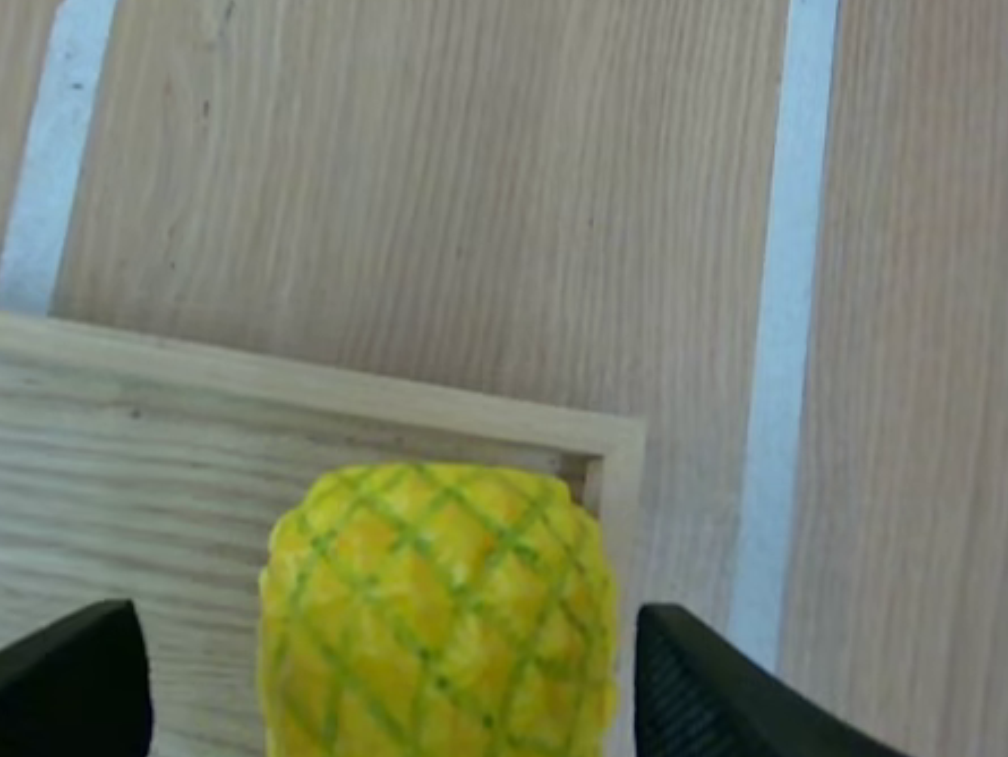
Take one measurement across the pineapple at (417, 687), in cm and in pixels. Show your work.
Physical span ~ 5.3 cm
Edges: (259, 687), (612, 687)
Apparent span = 612 - 259 = 353 px
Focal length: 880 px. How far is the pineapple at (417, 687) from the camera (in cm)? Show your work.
Distance from the camera = focal length * physical span / apparent span = 880 * 5.3 / 353 = 13.2 cm
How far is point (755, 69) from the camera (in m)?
0.20
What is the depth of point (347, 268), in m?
0.19
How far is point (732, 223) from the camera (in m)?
0.20
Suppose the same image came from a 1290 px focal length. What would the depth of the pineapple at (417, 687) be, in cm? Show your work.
Distance from the camera = focal length * physical span / apparent span = 1290 * 5.3 / 353 = 19.4 cm
